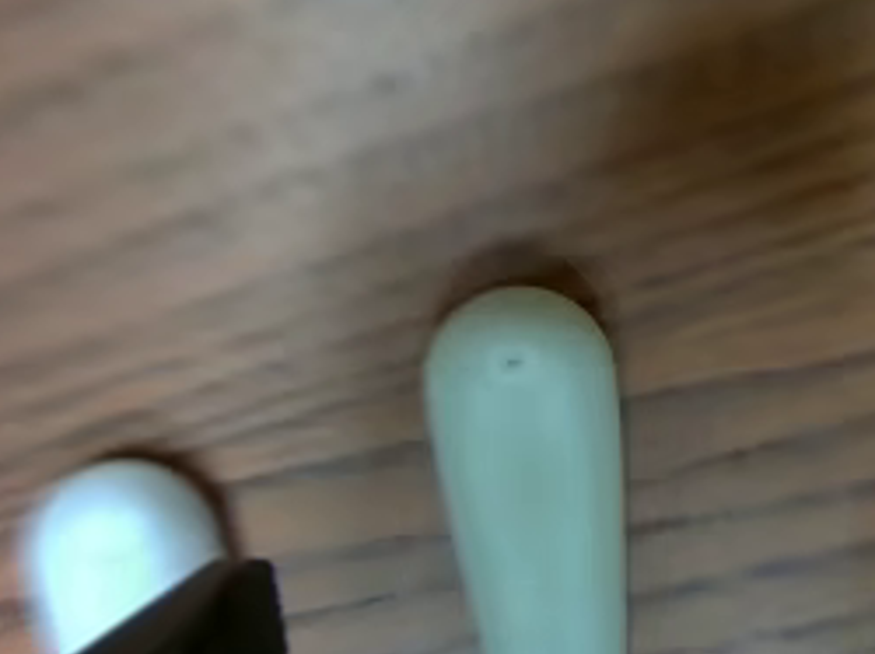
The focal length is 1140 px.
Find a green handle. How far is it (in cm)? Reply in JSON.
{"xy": [526, 529], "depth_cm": 13.8}
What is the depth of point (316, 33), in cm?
12.9
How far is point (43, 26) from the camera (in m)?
0.128
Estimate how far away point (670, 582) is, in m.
0.144
